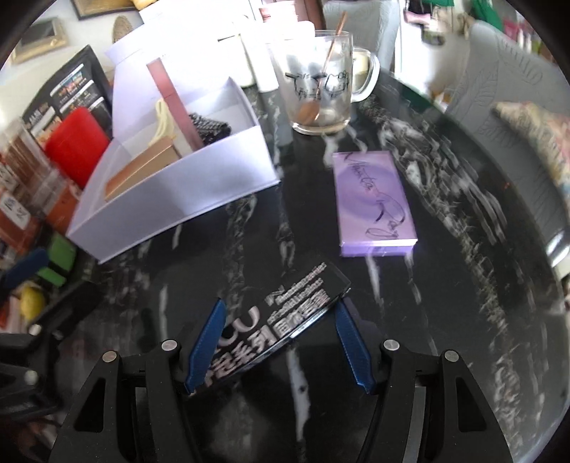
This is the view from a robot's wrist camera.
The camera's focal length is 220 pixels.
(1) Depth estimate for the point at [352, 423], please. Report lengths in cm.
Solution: 8.7
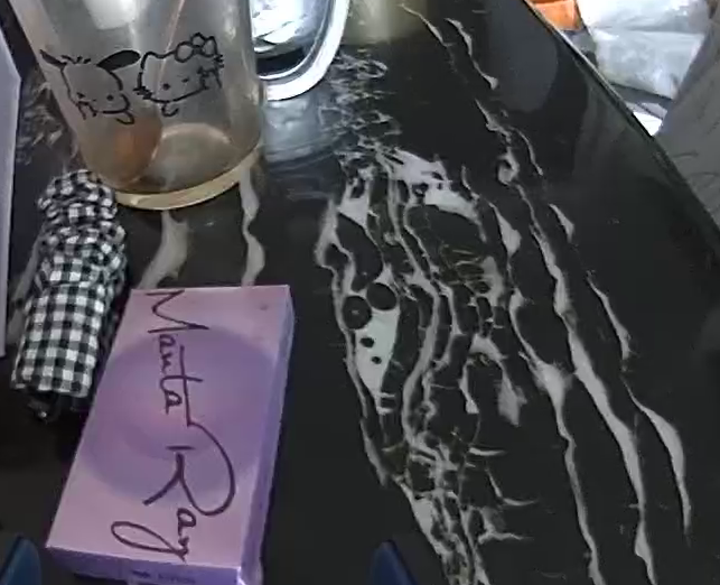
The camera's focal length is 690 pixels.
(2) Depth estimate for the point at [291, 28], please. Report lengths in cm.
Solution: 32.6
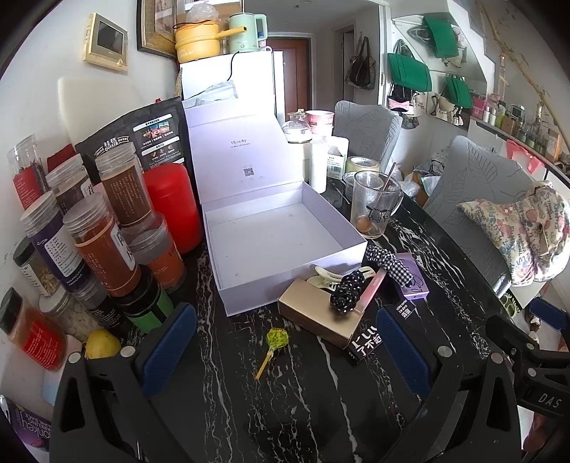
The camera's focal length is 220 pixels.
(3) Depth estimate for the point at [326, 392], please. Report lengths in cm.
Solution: 20.3
